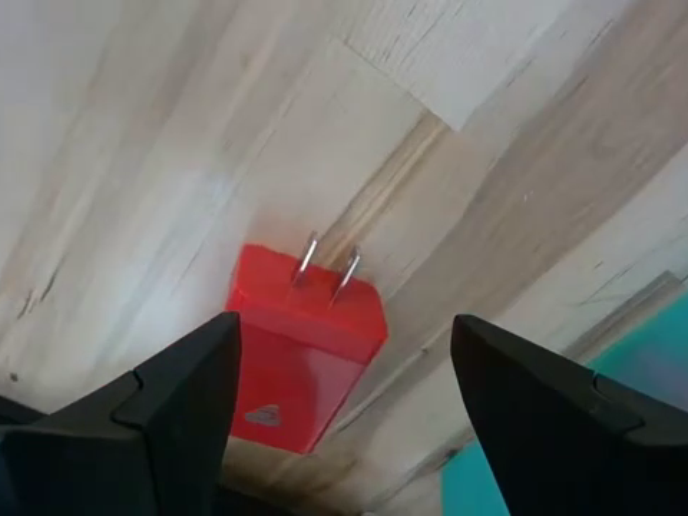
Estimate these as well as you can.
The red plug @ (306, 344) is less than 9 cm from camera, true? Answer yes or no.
No.
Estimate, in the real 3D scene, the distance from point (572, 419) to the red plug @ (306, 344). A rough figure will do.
8 cm.
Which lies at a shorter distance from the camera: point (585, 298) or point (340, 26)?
Point (340, 26).
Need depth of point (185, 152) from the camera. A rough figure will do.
13 cm.
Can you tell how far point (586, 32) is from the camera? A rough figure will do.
13 cm.
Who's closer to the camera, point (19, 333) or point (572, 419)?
Point (572, 419).
